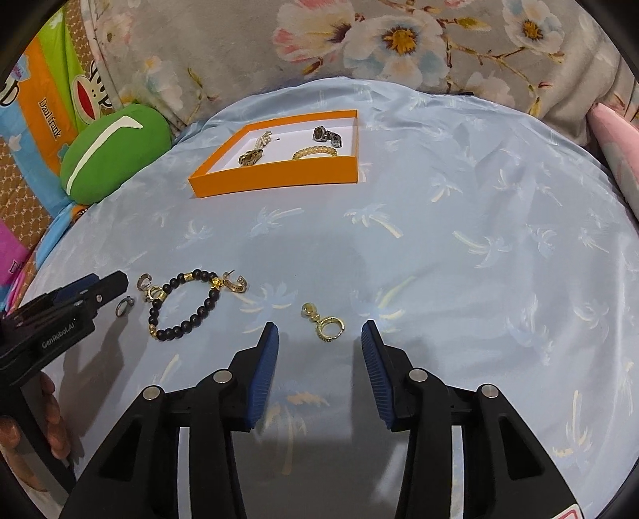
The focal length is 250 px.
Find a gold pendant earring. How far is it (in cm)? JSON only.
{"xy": [326, 322], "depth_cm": 14.5}
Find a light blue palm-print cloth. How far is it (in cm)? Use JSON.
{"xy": [459, 239], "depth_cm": 17.5}
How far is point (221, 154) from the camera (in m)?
0.331
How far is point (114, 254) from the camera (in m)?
0.238
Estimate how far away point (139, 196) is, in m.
0.351
